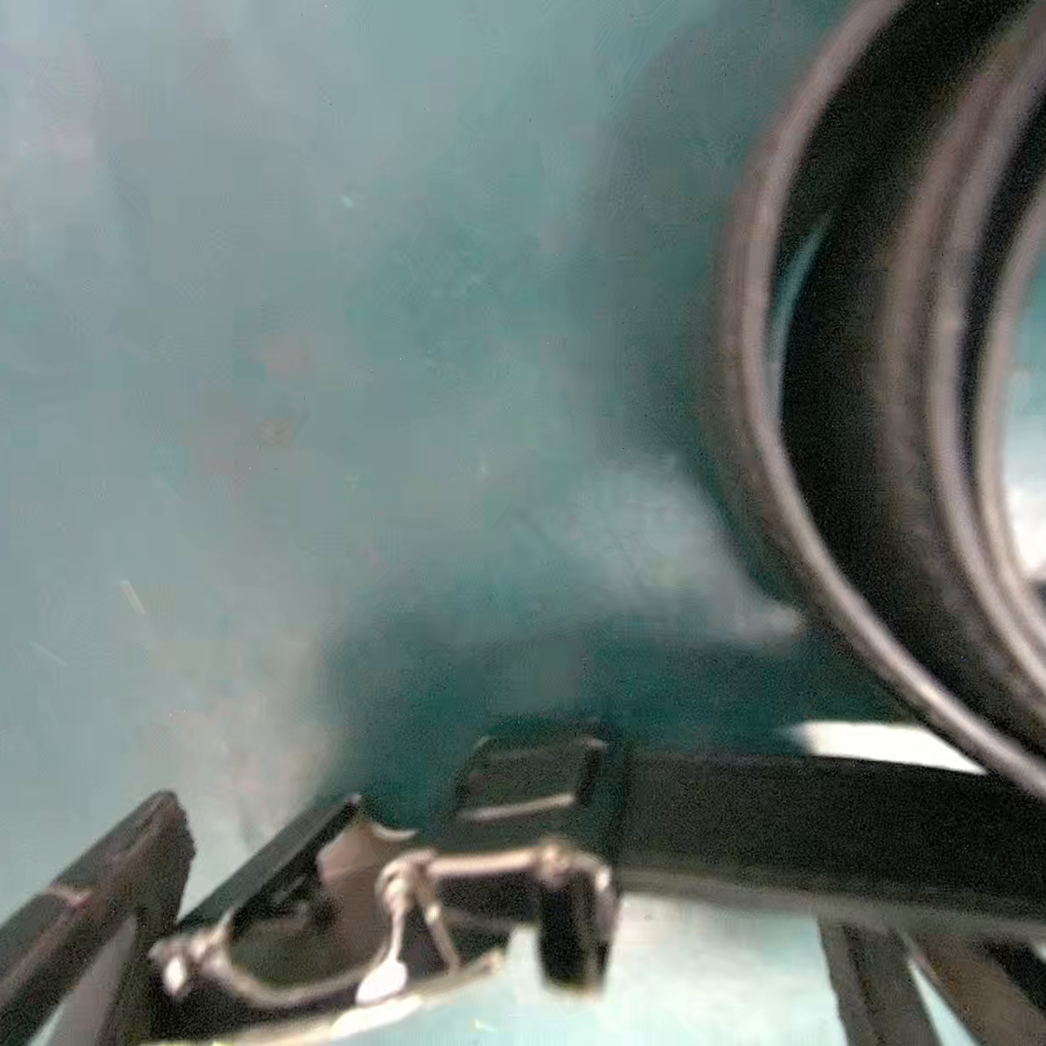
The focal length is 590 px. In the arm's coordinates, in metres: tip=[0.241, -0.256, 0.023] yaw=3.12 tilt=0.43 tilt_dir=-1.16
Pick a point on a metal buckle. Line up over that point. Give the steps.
Metal buckle: at (283, 974)
Spot straight below the gripper: (478, 842)
Gap right in the picture ≈ -0.021 m
Gap up in the picture ≈ -0.003 m
Picture right, in the arm's axes = (cos(yaw), sin(yaw)) = (cos(3.12), sin(3.12)) = (-1.000, 0.022)
Picture up, in the arm's axes = (-sin(yaw), cos(yaw)) = (-0.022, -1.000)
Move = gap right × picture right + gap up × picture up = -0.021 × (-1.000, 0.022) + (-0.003) × (-0.022, -1.000) = (0.021, 0.003) m
New position = tip + move = (0.241, -0.256) + (0.021, 0.003) = (0.262, -0.253) m
Distance to move = √(0.021² + 0.003²) = 0.021 m
Lined up already (within 0.02 m)? 0.021 ≥ 0.02, so no
